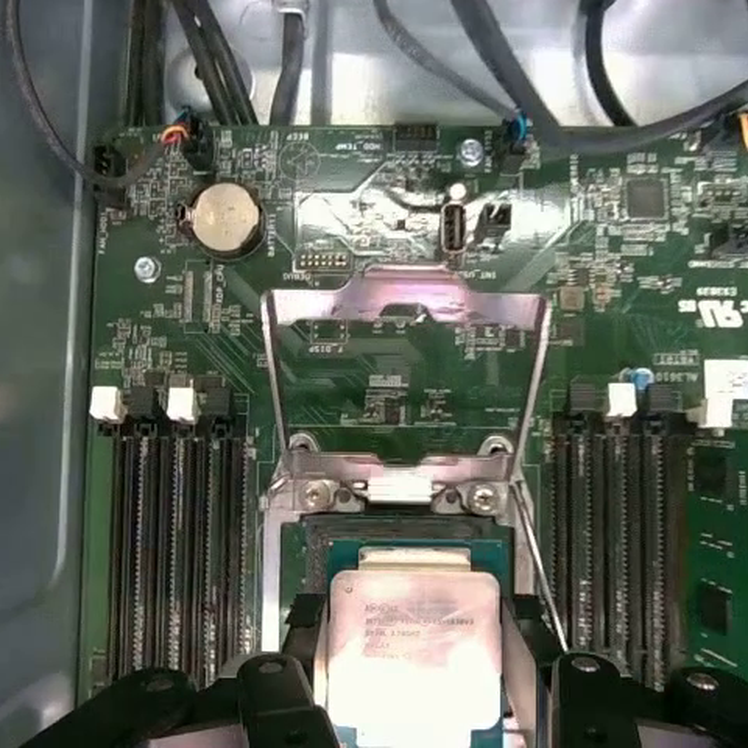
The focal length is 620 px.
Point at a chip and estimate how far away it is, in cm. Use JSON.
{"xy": [644, 194], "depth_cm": 18.0}
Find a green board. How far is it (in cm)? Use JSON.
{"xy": [613, 237], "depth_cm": 18.0}
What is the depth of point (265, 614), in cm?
17.2
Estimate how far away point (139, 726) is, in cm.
9.2
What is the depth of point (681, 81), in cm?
19.7
